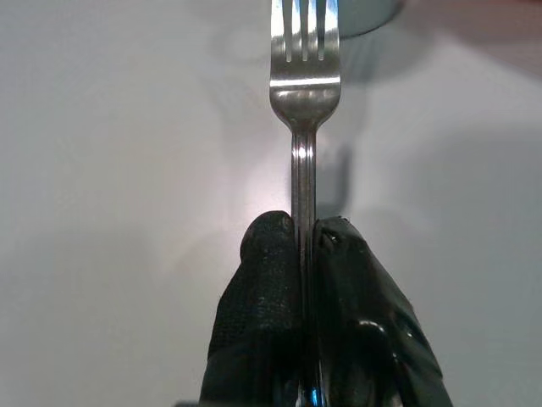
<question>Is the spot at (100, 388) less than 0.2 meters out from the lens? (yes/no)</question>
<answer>yes</answer>
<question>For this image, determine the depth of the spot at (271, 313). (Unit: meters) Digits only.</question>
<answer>0.062</answer>
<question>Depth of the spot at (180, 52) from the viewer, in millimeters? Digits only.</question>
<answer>205</answer>
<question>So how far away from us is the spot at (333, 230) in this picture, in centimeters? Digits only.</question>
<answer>8.3</answer>
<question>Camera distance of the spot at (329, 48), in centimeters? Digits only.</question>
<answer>10.8</answer>
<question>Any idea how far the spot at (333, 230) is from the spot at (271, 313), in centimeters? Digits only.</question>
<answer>2.9</answer>
